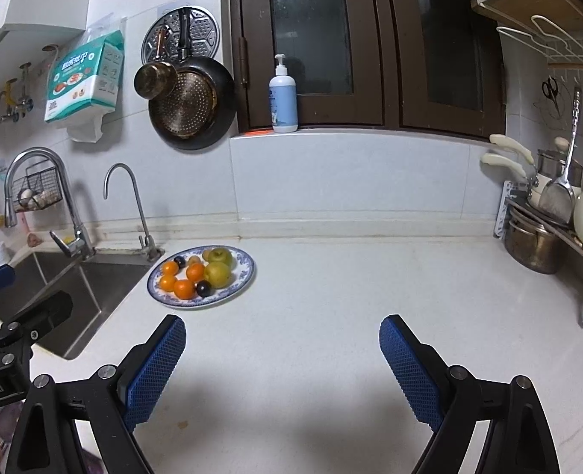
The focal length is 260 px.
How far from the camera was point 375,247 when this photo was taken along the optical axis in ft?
1.933

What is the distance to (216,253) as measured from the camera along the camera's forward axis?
19.87 inches

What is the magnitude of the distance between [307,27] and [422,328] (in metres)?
0.696

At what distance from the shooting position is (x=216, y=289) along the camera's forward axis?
1.510 feet

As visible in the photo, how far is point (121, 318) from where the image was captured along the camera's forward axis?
38.5 centimetres

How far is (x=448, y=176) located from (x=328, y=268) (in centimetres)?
38.9

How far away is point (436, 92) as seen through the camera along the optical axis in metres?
0.536

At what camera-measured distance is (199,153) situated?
591 millimetres

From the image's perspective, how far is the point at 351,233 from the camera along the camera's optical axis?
25.05 inches

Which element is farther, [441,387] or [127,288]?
[127,288]

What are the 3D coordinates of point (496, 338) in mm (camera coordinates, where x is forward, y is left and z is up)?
(300, -327, -157)

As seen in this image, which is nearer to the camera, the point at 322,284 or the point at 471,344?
the point at 471,344

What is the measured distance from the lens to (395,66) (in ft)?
1.708

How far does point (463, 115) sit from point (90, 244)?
1152 millimetres

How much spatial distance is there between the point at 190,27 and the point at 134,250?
24.00 inches

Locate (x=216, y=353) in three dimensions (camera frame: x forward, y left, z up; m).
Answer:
(0.333, 0.105, -0.162)

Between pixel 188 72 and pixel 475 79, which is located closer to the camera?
pixel 188 72
